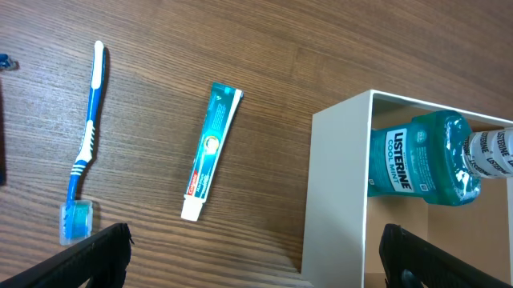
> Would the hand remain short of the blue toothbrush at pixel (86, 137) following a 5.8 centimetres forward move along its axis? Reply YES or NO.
YES
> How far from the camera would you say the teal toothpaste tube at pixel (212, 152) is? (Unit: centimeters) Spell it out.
twenty-six centimetres
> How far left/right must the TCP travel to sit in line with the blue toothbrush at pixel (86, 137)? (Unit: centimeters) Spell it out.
fifteen centimetres to the left
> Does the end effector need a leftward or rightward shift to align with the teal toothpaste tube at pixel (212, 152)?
left
